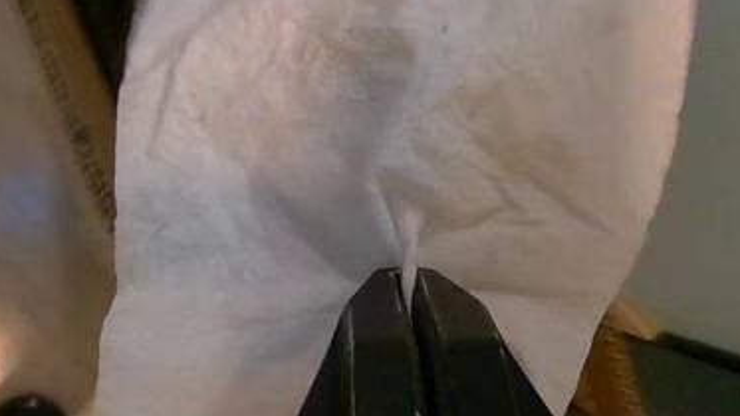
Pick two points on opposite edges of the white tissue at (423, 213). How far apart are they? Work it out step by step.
Physical size ≈ 7.9 cm
Endpoints: (115, 189), (645, 231)
Size in the image = √((645 − 115)² + (231 − 189)²) = 532 px
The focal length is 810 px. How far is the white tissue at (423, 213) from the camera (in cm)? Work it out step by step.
Distance = focal length × physical size / size in the image = 810 × 7.9 / 532 = 12.0 cm
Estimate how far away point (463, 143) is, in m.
0.113
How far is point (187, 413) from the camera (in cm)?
11.7
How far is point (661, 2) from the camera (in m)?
0.111
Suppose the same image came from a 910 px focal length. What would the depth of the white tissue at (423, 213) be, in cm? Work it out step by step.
Distance = focal length × physical size / size in the image = 910 × 7.9 / 532 = 13.5 cm
